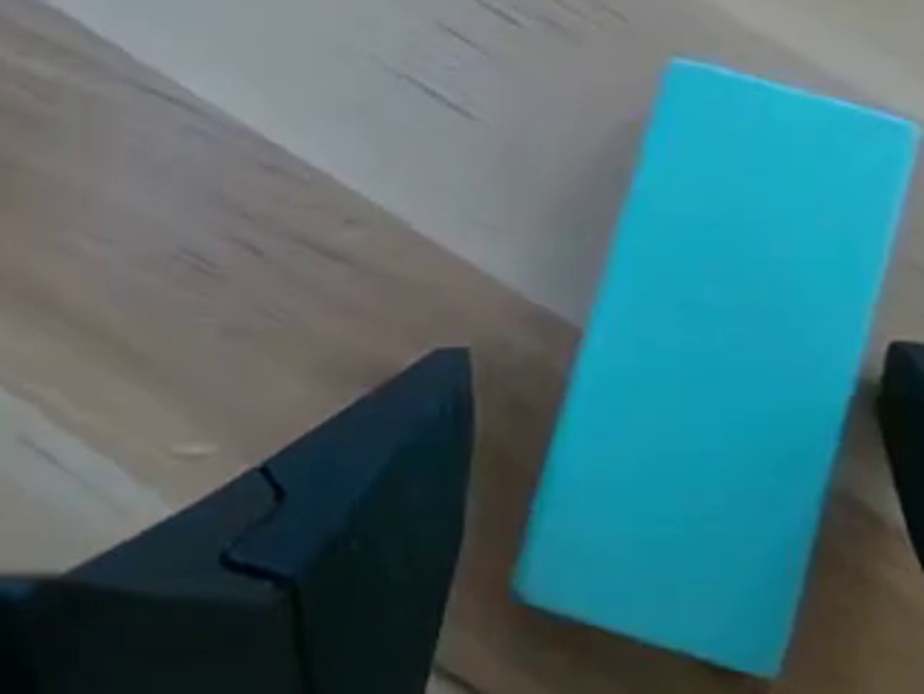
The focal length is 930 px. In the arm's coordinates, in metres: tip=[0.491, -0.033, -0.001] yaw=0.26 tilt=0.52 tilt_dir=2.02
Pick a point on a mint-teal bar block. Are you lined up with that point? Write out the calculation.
Mint-teal bar block: at (727, 374)
Spot straight below the gripper: (693, 383)
Offset right in the image ≈ 0.003 m
Offset up in the image ≈ 0.001 m
Image right, in the arm's axes = (cos(yaw), sin(yaw)) = (cos(0.26), sin(0.26)) = (0.966, 0.257)
Image up, in the arm's axes = (-sin(yaw), cos(yaw)) = (-0.257, 0.966)
Move = offset right * image right + offset up * image up = 0.003 * (0.966, 0.257) + 0.001 * (-0.257, 0.966) = (0.003, 0.002) m
Goal = tip + move = (0.491, -0.033) + (0.003, 0.002) = (0.494, -0.031) m
Length of the move = sqrt(0.003^2 + 0.002^2) = 0.004 m
Lined up (within 0.02 m)? 0.004 < 0.02, so yes
